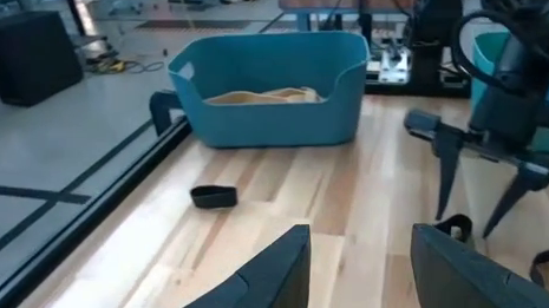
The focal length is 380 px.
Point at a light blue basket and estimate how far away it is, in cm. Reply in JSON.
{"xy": [259, 63], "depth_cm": 64.5}
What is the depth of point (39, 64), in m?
2.965
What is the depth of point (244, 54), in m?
0.640
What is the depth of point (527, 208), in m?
0.425
